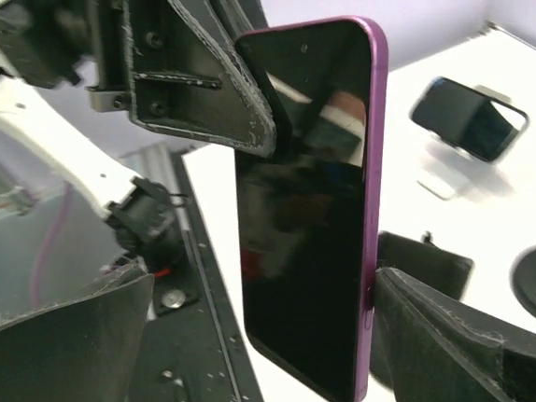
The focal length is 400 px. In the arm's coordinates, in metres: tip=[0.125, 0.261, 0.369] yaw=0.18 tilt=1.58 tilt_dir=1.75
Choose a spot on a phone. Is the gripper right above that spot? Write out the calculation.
Phone: at (316, 61)
Going straight down, the gripper lands at: (280, 316)
Offset right in the picture ~ 0.031 m
Offset up in the picture ~ 0.039 m
Picture right, in the arm's axes = (cos(yaw), sin(yaw)) = (cos(0.18), sin(0.18)) = (0.984, 0.179)
Picture up, in the arm's axes = (-sin(yaw), cos(yaw)) = (-0.179, 0.984)
Move = offset right * picture right + offset up * picture up = 0.031 * (0.984, 0.179) + 0.039 * (-0.179, 0.984) = (0.024, 0.044) m
New position = tip + move = (0.125, 0.261) + (0.024, 0.044) = (0.149, 0.305) m
Distance to move = sqrt(0.024**2 + 0.044**2) = 0.050 m
Lined up (within 0.02 m)? 0.050 >= 0.02, so no
